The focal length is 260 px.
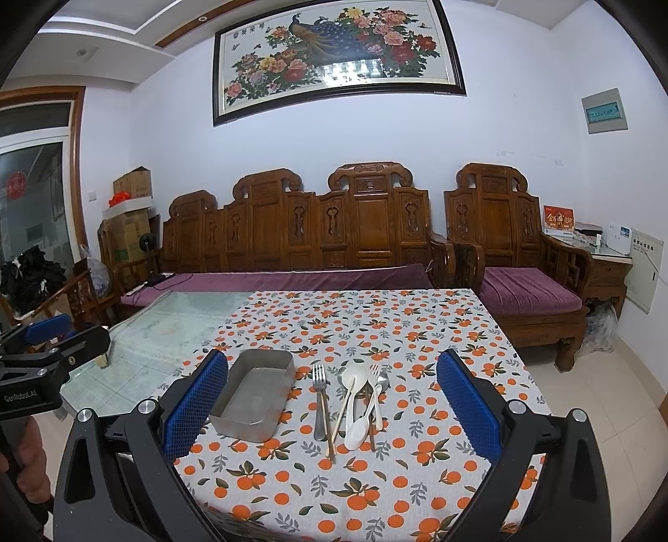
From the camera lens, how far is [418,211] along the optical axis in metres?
1.450

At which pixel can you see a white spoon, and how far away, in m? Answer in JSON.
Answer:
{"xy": [350, 407], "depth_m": 0.407}

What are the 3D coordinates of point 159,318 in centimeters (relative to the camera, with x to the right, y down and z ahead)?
(-67.9, 14.6, 83.7)

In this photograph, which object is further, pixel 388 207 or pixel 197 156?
pixel 197 156

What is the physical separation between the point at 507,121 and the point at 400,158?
850 millimetres

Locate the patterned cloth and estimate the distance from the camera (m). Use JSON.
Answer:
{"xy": [376, 492], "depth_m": 0.261}

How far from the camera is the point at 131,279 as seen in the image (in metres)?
1.536

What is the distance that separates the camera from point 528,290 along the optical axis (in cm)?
95.1

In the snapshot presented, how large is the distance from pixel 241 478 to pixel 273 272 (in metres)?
1.409

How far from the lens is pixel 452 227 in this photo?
1424 millimetres

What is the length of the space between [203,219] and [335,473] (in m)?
1.938

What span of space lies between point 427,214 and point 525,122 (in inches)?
41.78

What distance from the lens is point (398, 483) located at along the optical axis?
0.886ft

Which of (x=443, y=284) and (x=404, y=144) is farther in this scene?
(x=404, y=144)

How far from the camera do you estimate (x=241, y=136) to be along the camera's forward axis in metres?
1.567

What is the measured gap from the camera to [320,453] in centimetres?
33.7

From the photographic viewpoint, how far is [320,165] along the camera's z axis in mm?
1544

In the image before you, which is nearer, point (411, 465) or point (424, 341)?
point (411, 465)

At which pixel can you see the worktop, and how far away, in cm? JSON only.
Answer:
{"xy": [439, 334], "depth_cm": 62.4}

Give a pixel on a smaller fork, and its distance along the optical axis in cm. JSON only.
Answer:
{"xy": [376, 396], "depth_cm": 43.5}

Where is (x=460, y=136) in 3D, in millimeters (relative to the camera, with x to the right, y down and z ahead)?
(811, -917, 1290)
